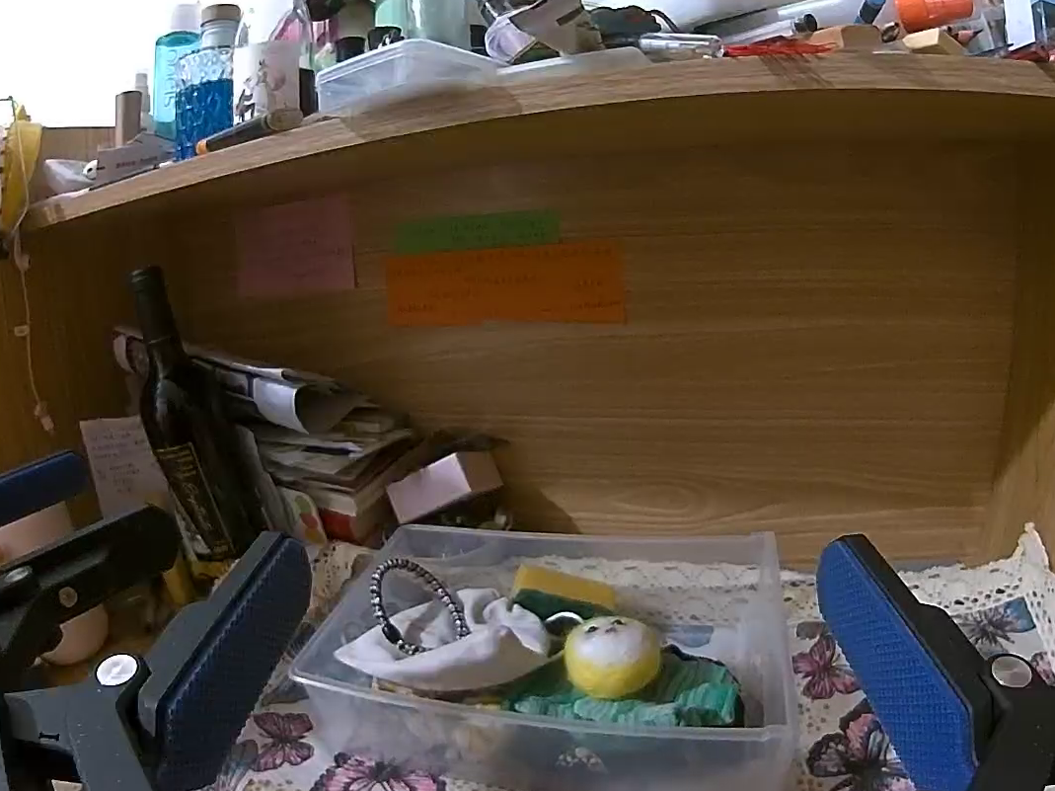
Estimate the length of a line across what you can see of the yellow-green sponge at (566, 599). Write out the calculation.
Physical size ≈ 6.7 cm
Edges: (513, 586), (616, 611)
Apparent size = √((616 − 513)² + (611 − 586)²) = 106 px
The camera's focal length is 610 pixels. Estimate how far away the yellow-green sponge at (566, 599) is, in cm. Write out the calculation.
Depth = focal length × physical size ÷ apparent size = 610 × 6.7 ÷ 106 = 38.6 cm
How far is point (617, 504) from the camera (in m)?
0.512
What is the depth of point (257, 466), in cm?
43.3
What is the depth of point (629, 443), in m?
0.496
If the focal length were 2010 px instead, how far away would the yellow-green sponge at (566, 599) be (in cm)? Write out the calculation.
Depth = focal length × physical size ÷ apparent size = 2010 × 6.7 ÷ 106 = 127.0 cm
